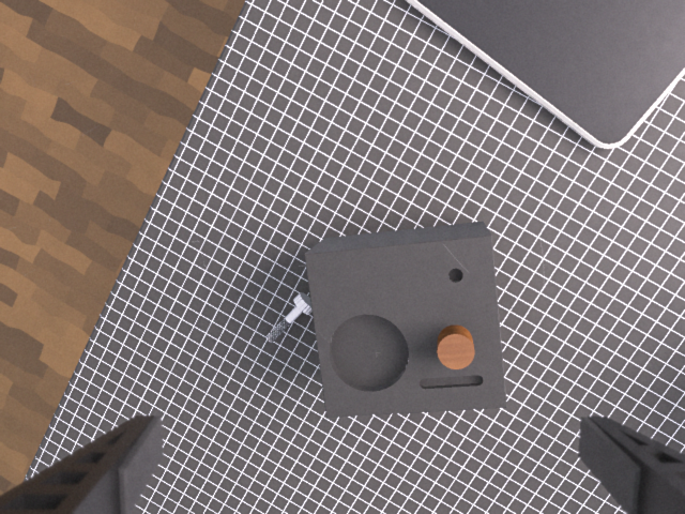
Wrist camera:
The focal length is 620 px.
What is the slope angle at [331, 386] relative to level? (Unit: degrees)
0°
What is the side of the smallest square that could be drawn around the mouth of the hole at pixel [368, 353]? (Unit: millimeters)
37mm
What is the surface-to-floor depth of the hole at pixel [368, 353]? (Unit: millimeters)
7mm
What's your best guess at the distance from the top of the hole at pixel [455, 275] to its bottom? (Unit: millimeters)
4mm
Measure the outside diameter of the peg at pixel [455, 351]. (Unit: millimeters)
16mm
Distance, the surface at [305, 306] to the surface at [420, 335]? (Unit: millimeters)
74mm
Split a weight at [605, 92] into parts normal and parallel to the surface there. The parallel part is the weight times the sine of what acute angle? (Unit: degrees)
0°
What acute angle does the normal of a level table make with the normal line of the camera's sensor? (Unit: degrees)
13°
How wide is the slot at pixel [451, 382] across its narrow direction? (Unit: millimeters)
5mm
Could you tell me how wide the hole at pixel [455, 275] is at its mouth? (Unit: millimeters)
6mm
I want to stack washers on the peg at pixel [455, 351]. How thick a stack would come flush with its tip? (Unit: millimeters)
15mm
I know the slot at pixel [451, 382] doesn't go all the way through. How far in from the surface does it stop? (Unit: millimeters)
3mm
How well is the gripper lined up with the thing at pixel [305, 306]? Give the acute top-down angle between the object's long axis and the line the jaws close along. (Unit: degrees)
47°
